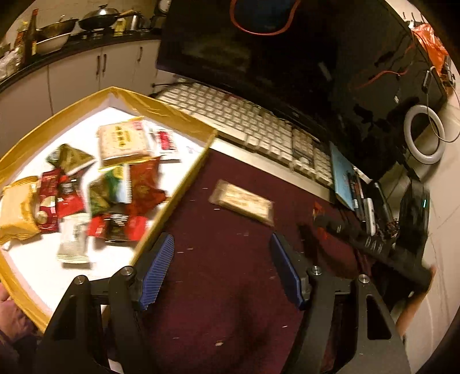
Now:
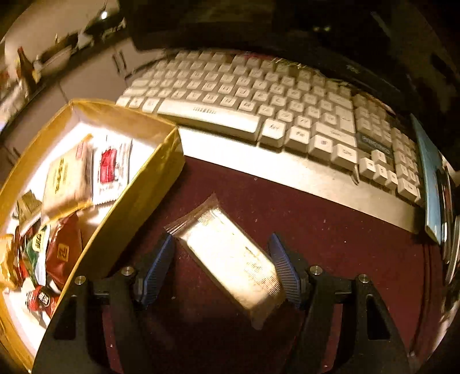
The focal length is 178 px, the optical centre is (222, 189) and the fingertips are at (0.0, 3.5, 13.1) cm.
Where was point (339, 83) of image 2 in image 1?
[285, 121]
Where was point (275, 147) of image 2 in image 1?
[252, 149]
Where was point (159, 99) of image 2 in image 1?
[190, 111]
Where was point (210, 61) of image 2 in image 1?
[216, 95]
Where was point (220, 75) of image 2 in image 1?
[223, 106]
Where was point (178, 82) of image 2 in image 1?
[199, 103]
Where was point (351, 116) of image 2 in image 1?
[290, 140]
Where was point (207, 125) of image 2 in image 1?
[220, 133]
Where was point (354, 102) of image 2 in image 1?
[292, 133]
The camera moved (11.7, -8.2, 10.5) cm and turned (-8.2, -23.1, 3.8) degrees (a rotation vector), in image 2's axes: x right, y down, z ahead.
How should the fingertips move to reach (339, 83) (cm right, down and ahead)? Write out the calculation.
Same point in image 1: (285, 121)
Lens distortion: too large to triangulate
Depth ≈ 16.4 cm
Right of the camera ≈ 15.5 cm
Down from the camera ≈ -13.9 cm
From the fingertips = (right, down, depth) − fingertips = (15.5, -13.9, 16.4) − (0.0, 3.5, 13.1) = (15.5, -17.4, 3.3) cm
Between the fingers? no
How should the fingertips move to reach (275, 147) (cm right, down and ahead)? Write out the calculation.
Same point in image 1: (252, 149)
Lens distortion: small
Without the rotation = (252, 149) rotated by (8.2, 23.1, -3.8) degrees = (336, 106)
Disparity in x = 336 − 275 = 61 px
Pixels from centre = 336 − 222 = 114 px
Depth = (focal length × move right − pixels from centre × move ahead) ÷ disparity = (178 × 11.7 − 114 × 10.5) ÷ 61 = (2082.6 − 1197) ÷ 61 = 885.6 ÷ 61 = 14.5 cm
Right of the camera ≈ 4.6 cm
Down from the camera ≈ -3.6 cm
From the fingertips = (right, down, depth) − fingertips = (4.6, -3.6, 14.5) − (0.0, 3.5, 13.1) = (4.6, -7.1, 1.4) cm
Between the fingers? no
